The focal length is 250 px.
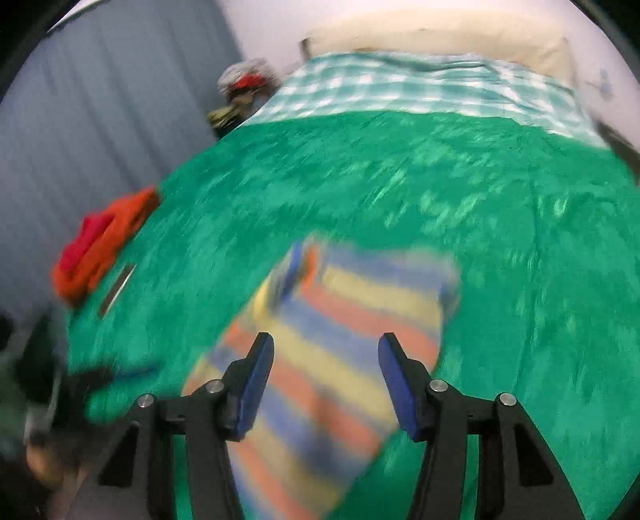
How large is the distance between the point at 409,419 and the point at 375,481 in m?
0.113

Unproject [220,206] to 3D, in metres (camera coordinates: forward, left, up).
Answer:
(0.502, 0.226, 0.147)

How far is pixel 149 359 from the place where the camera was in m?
0.272

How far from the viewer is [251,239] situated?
37.7 centimetres

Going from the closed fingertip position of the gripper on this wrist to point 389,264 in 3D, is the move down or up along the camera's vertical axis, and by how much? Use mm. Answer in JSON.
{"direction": "up", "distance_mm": 44}

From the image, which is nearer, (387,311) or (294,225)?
(387,311)

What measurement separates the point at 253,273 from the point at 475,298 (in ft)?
0.880

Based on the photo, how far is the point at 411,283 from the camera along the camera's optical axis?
208 mm

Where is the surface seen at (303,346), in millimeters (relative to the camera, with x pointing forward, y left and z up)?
(200, 15, -62)

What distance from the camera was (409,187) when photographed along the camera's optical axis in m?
0.351

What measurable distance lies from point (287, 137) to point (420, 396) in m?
0.837

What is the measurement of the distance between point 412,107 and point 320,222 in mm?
695

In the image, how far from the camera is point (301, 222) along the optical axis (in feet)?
1.207

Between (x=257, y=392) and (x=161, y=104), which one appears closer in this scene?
(x=257, y=392)

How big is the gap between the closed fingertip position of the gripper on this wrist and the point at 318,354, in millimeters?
69

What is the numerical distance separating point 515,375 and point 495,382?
20mm

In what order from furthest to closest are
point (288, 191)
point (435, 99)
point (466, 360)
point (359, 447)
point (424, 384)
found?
point (435, 99) > point (288, 191) > point (466, 360) > point (359, 447) > point (424, 384)

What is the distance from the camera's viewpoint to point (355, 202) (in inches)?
14.25

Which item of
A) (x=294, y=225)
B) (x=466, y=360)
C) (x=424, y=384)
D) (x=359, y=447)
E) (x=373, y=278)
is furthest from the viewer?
(x=294, y=225)

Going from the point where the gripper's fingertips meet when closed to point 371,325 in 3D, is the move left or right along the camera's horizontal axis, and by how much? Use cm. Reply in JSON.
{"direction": "right", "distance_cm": 3.9}

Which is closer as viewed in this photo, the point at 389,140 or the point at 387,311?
the point at 387,311

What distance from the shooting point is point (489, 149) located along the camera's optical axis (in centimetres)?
38.3

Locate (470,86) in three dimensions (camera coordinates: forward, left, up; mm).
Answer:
(658, -612, 767)

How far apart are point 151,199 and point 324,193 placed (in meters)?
0.665

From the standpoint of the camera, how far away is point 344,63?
39.88 inches

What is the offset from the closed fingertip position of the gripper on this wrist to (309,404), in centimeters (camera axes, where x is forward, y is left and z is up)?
(3.5, 1.1, -6.1)

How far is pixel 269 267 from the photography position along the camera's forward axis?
323 millimetres
